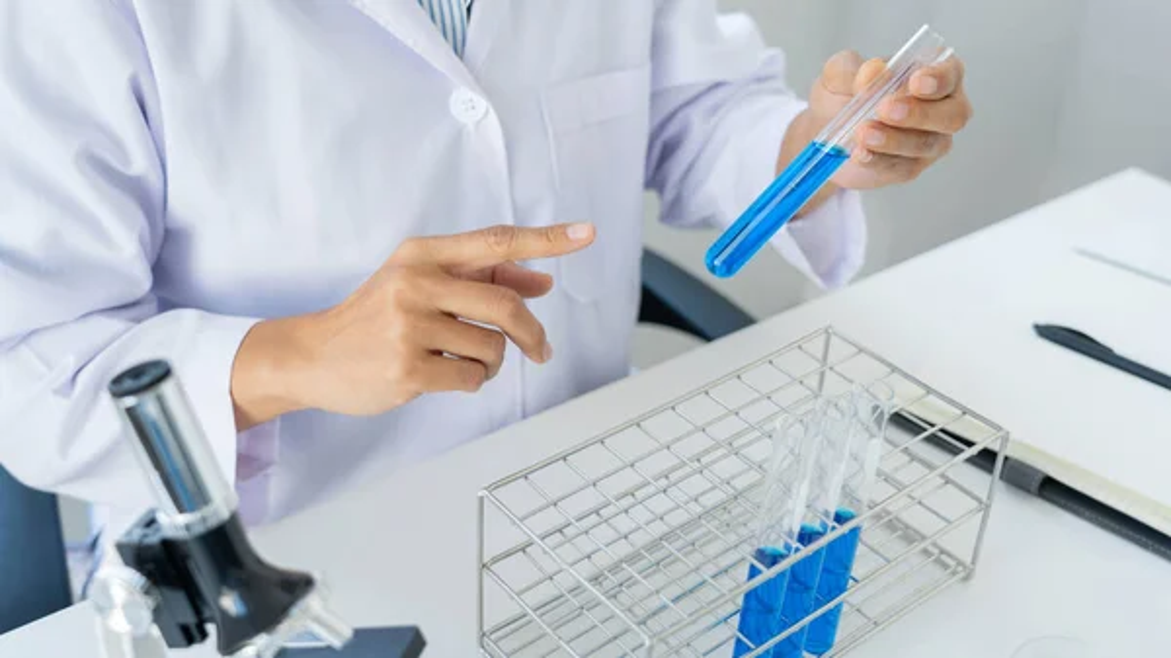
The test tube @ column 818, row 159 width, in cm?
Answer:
about 1.6 cm
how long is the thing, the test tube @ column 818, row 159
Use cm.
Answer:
about 14.0 cm
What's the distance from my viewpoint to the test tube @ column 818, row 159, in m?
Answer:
about 0.730 m
